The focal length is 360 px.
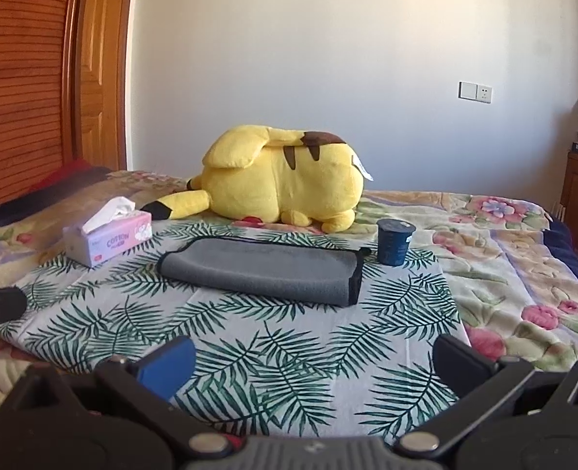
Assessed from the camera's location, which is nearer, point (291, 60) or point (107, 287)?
point (107, 287)

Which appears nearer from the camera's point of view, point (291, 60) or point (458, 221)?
point (458, 221)

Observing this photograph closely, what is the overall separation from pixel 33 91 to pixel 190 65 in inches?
45.29

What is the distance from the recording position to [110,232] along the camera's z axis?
0.56 m

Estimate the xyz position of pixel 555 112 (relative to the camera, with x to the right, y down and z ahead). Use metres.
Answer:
(1.346, -0.657, 1.389)

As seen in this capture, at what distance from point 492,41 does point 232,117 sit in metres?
1.42

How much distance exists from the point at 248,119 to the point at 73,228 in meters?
1.43

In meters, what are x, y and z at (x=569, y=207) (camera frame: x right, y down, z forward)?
(1.422, -0.162, 1.426)

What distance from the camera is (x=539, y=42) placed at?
1.30 meters

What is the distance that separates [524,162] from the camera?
152.9 centimetres

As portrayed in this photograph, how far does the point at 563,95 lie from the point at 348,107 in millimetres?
1156

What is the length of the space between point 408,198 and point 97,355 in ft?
2.96

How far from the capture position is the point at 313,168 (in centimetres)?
78.7

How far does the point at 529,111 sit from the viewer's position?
1437mm

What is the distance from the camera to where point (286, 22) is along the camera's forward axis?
160.9 centimetres

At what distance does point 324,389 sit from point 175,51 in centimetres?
200.4

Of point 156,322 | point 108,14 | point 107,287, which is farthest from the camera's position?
point 108,14

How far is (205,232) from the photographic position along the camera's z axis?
2.311ft

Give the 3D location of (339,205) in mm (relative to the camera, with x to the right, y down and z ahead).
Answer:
(112, -66, 789)

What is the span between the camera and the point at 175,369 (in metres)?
0.11

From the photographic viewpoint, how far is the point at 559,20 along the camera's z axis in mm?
1208

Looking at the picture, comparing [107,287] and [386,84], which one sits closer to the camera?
[107,287]

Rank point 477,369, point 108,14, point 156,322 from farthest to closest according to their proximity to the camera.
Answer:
1. point 108,14
2. point 156,322
3. point 477,369
